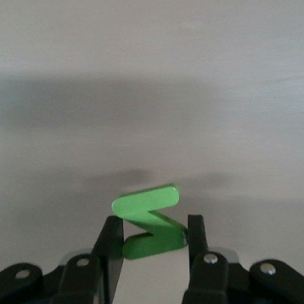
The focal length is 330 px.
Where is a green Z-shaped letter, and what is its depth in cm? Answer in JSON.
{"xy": [148, 224], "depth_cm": 14.4}
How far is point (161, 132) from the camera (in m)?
0.192
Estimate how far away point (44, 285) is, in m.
0.110
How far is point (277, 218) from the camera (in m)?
0.195
